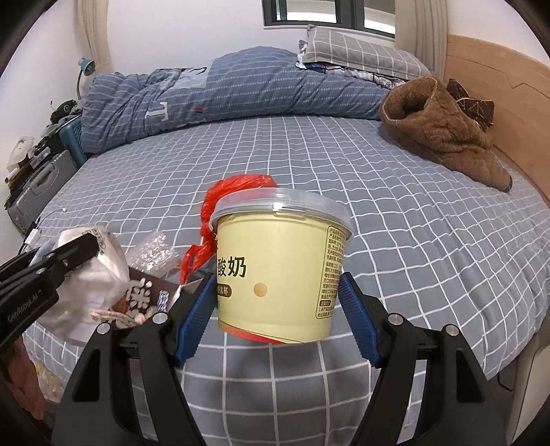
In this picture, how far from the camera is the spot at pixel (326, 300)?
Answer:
About 97 millimeters from the camera.
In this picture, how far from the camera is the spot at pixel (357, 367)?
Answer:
About 166 millimeters from the camera.
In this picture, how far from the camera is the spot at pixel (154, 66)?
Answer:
About 790 millimeters from the camera.
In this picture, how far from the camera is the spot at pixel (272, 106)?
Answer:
About 735 millimeters from the camera.
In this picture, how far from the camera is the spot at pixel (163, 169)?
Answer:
About 516 millimeters from the camera.
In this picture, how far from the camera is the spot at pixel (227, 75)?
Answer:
About 660 millimeters from the camera.
